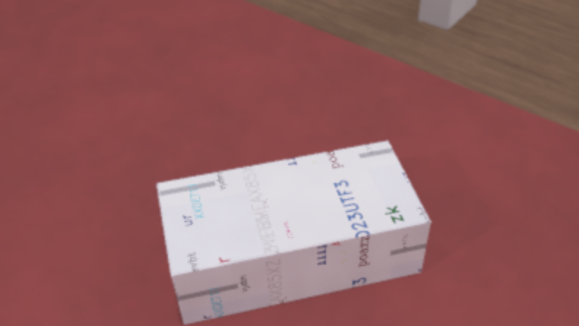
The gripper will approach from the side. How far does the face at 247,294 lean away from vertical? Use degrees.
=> 0 deg
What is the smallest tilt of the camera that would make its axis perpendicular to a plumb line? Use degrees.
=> 42 deg
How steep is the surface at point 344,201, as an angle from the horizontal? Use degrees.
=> 0 deg
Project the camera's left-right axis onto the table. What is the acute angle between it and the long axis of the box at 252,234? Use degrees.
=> 14 deg
